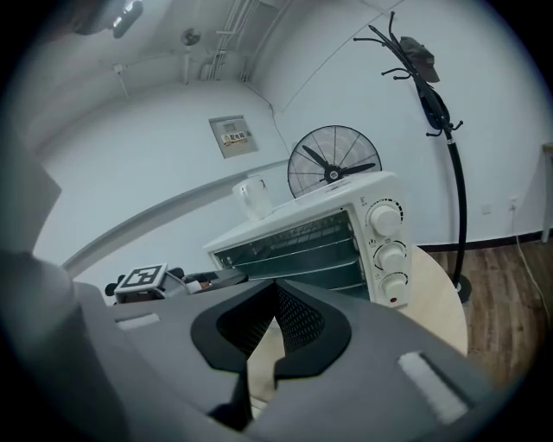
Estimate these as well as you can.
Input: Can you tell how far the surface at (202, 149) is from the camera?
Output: About 111.2 cm from the camera.
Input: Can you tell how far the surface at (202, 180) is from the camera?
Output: About 109.2 cm from the camera.
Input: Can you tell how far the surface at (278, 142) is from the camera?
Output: About 156.5 cm from the camera.
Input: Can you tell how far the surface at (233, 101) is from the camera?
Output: About 132.2 cm from the camera.
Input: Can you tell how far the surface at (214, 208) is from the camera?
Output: About 125.0 cm from the camera.
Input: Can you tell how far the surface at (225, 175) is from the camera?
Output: About 120.5 cm from the camera.
